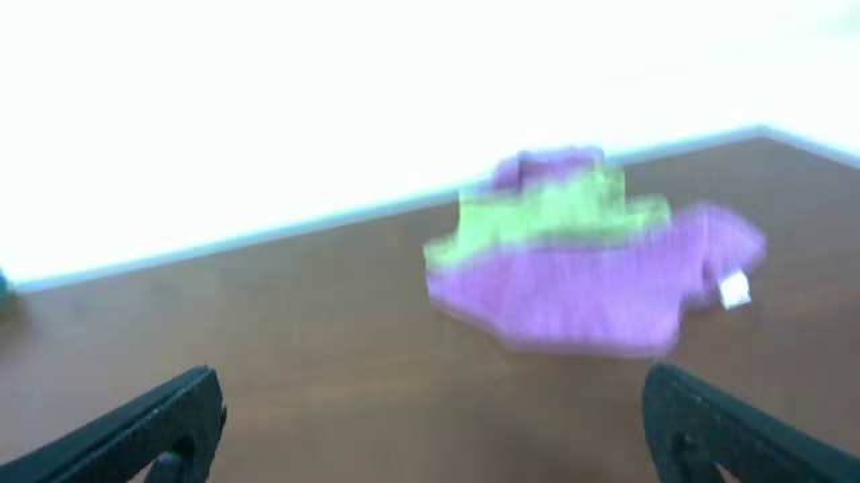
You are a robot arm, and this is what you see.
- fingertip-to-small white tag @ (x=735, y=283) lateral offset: 26 centimetres to the right.
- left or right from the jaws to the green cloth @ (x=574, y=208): Right.
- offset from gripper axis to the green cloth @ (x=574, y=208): 15 centimetres to the right, then 9 centimetres down.
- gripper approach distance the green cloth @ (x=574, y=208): 35 centimetres.
